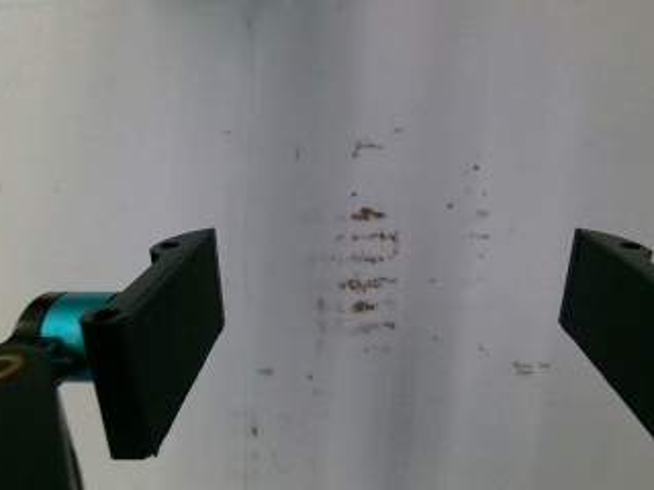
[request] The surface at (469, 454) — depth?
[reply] It's 8.2 inches away.
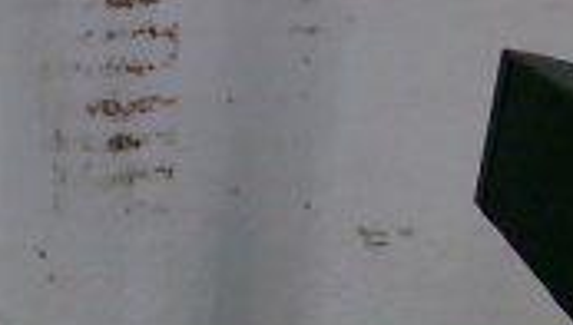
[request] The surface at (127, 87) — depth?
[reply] It's 8.8 inches away.
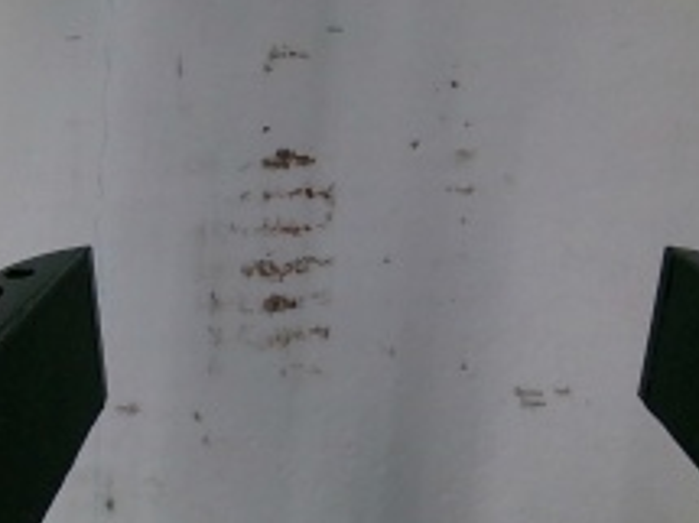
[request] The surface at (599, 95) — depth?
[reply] It's 8.4 inches away.
